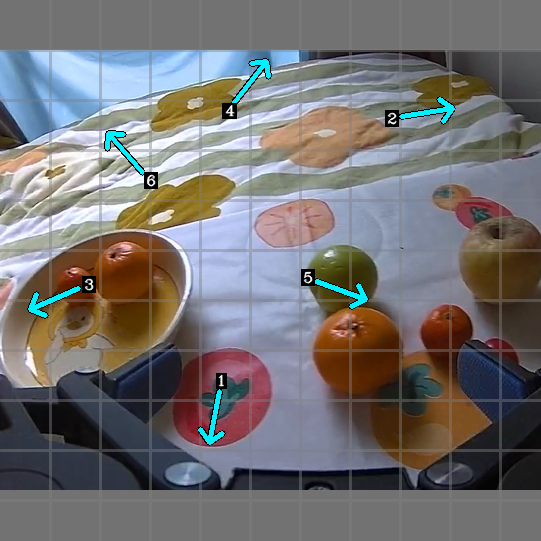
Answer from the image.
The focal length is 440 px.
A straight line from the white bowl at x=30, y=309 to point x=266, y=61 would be 146.5 centimetres long.
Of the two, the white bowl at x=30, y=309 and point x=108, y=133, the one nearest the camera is the white bowl at x=30, y=309.
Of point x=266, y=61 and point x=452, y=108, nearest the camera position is point x=452, y=108.
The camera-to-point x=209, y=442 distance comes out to 29.0 centimetres.
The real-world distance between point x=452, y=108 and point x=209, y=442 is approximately 94.7 centimetres.
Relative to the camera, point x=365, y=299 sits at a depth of 33.5 centimetres.
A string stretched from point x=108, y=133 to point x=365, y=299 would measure 111.3 centimetres.
